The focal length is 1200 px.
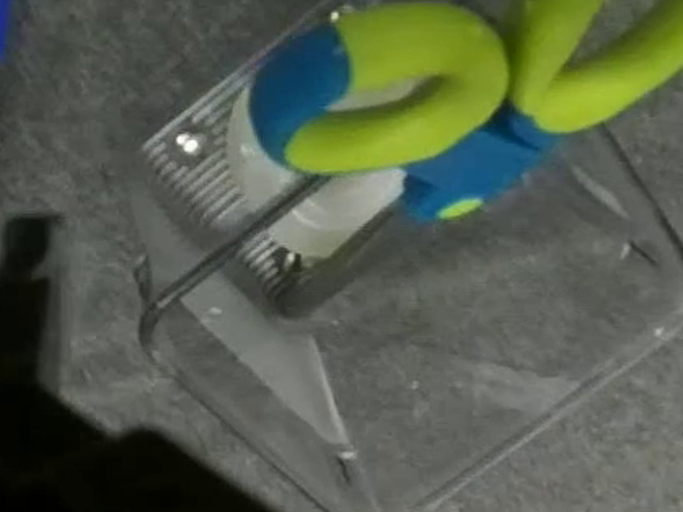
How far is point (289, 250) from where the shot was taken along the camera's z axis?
0.337 metres

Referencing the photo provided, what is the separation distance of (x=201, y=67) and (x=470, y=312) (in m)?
0.130

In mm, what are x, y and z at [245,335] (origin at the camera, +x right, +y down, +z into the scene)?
(-29, 23, 356)

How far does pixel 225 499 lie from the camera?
93mm

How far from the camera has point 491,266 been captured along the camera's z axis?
0.375 m

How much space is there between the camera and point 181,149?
0.311m

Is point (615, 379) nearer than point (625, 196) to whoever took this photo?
No

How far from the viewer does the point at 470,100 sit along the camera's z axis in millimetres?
205

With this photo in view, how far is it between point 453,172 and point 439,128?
0.033 m

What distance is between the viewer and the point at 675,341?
429 mm

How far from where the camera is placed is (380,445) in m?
0.404

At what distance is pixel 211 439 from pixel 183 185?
0.324 feet

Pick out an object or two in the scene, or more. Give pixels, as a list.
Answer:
- whitish tape roll [356,209]
- clear bin [502,359]

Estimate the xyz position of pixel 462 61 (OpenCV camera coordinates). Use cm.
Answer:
(1.9, -3.1, 19.4)

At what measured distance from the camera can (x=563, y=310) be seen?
15.59 inches

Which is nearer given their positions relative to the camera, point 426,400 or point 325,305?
point 325,305

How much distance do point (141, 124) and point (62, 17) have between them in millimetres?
37

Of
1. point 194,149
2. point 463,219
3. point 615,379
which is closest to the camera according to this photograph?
point 194,149
